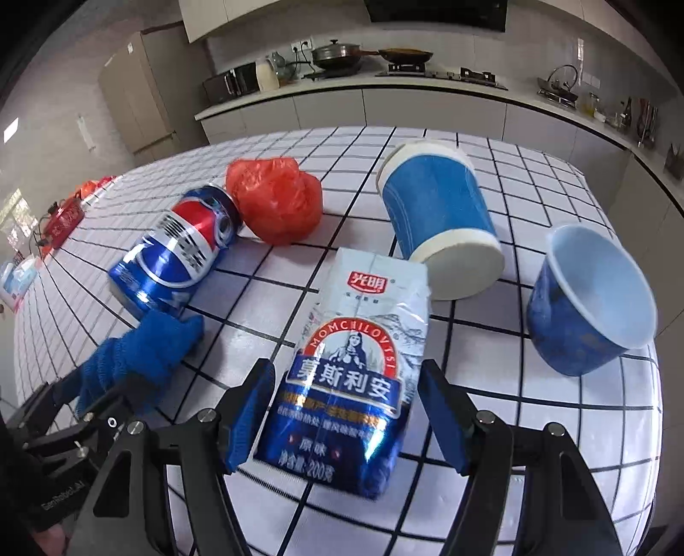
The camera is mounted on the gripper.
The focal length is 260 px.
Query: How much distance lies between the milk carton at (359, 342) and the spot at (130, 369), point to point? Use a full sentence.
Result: A straight line from the milk carton at (359, 342) to the spot at (130, 369) would be 12.8 cm long.
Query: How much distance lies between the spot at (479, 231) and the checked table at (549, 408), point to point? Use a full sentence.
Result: A straight line from the spot at (479, 231) to the checked table at (549, 408) would be 10.0 cm long.
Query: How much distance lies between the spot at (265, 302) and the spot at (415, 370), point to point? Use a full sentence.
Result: A straight line from the spot at (265, 302) to the spot at (415, 370) would be 11.0 cm long.
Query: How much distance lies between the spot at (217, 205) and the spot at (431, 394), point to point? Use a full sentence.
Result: A straight line from the spot at (217, 205) to the spot at (431, 394) would be 17.6 cm long.
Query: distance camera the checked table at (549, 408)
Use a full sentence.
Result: From where the picture was taken, the checked table at (549, 408) is about 9.7 cm away.
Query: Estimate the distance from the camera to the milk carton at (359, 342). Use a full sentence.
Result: Along the camera's viewing axis, the milk carton at (359, 342) is 9.2 cm out.
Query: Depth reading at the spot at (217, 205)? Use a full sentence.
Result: The spot at (217, 205) sits 16.5 cm from the camera.
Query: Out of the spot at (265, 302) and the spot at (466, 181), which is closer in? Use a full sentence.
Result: From the camera's viewpoint, the closer of the spot at (265, 302) and the spot at (466, 181) is the spot at (466, 181).
